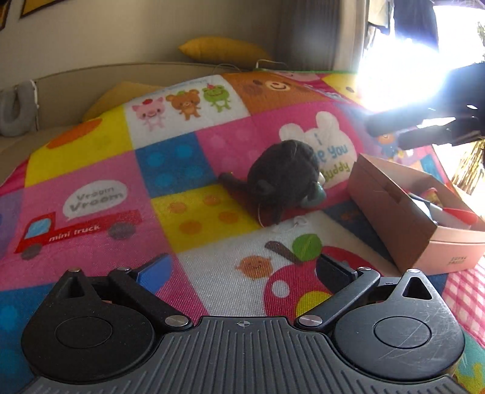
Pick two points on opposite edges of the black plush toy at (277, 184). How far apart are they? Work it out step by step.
Actual size ≈ 10.0 cm
Edges: (244, 203), (318, 161)
Size in the image = √((318 - 244)² + (203 - 161)²) = 85 px
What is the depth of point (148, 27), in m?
0.840
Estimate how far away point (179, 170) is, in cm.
30.1
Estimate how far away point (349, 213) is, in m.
0.293
